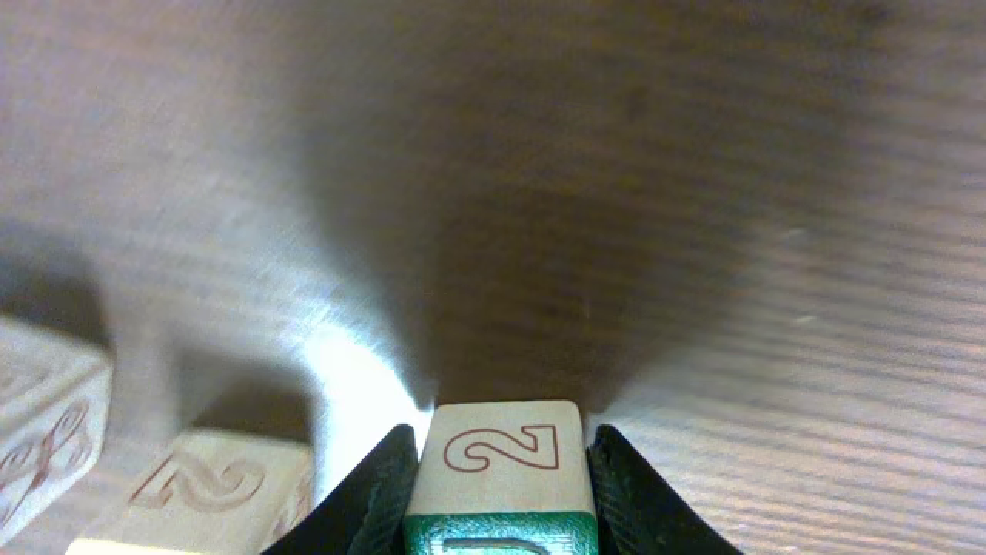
<question>Quick one: depth of the cube at (501, 498)?</question>
<answer>~76mm</answer>
